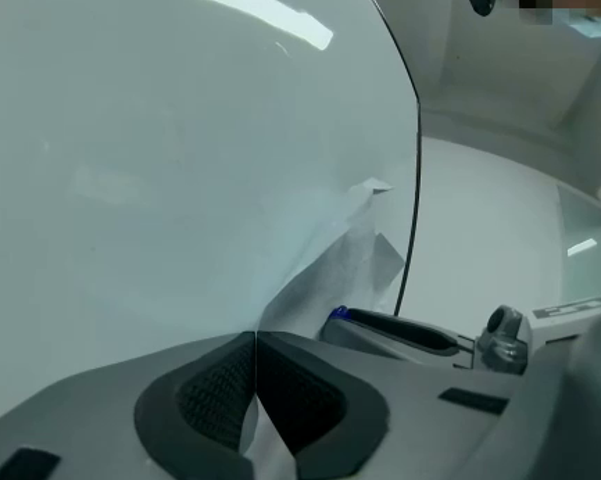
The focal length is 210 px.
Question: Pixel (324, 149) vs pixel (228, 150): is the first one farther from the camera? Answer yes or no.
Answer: Yes

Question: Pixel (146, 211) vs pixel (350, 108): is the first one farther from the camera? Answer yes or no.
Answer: No

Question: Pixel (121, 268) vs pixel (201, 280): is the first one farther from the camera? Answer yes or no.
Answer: No

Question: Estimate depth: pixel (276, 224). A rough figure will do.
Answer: 11 cm

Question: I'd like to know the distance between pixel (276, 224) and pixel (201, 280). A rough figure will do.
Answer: 5 cm

